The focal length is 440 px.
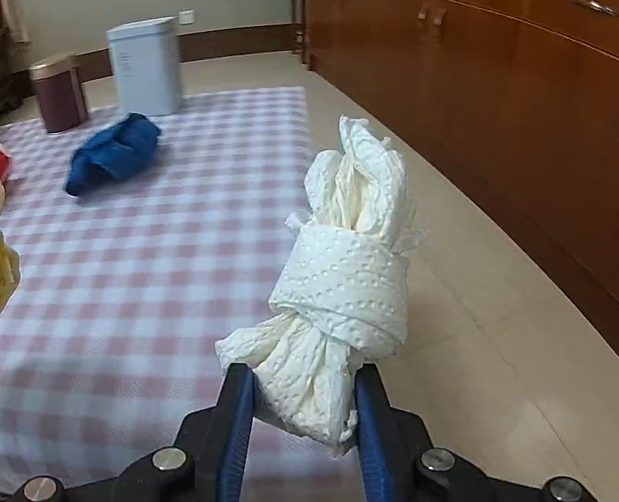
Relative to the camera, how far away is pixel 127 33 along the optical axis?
1.466ft

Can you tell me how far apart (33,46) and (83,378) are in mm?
2798

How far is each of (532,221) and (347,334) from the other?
1.014 meters

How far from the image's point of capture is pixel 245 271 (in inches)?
11.00

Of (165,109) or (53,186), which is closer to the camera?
(53,186)

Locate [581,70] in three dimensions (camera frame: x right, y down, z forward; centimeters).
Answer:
(55.4, -37.1, 70.0)

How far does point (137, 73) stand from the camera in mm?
481

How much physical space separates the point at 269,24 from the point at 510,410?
2.595 m

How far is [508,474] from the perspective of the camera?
0.578 m

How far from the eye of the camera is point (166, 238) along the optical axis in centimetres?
30.8

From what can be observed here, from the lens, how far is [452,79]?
3.710 feet

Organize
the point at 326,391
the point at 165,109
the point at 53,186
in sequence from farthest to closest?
the point at 165,109, the point at 53,186, the point at 326,391

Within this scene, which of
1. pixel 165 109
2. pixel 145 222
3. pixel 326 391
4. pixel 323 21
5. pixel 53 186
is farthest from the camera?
pixel 323 21

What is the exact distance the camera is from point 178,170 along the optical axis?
1.289ft

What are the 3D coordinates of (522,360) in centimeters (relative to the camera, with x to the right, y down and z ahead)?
(41.9, 21.1, 75.8)

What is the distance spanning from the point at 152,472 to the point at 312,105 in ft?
6.060

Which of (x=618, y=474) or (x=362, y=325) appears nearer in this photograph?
(x=362, y=325)

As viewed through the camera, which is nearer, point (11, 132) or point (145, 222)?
point (145, 222)

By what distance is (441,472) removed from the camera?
7.1 centimetres

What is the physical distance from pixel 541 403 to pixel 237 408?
77.2cm

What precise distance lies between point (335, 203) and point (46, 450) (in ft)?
0.632

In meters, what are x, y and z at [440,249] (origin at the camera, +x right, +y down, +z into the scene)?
(0.322, -0.005, 1.026)

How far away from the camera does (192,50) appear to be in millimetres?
2463
